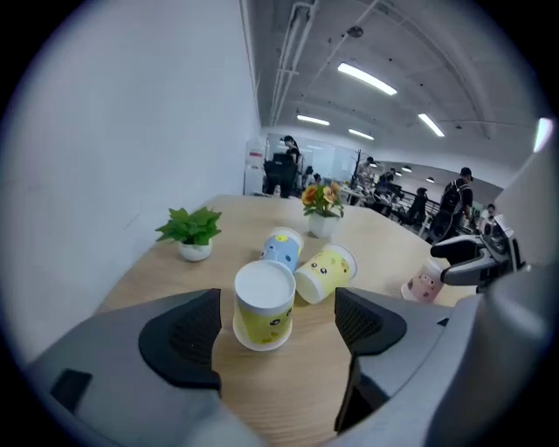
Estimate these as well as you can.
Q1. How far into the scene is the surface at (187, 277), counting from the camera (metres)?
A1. Roughly 0.188 m from the viewpoint.

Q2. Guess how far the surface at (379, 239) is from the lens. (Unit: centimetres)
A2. Estimated at 40.2 cm.

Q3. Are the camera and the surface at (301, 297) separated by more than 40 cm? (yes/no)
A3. No

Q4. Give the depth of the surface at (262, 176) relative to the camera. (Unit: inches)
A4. Looks like 80.2 in.

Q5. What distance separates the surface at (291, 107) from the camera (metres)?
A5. I'd estimate 3.961 m.

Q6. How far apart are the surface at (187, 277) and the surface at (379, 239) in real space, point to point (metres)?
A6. roughly 0.557 m

